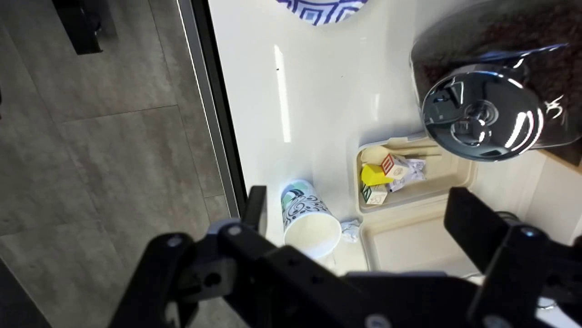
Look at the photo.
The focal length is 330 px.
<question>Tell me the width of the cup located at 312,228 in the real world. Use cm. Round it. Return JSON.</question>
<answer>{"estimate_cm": 8}</answer>
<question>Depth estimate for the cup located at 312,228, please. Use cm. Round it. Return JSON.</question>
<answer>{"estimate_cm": 50}</answer>
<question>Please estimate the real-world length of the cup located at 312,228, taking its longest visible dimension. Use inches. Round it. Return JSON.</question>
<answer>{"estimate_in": 5}</answer>
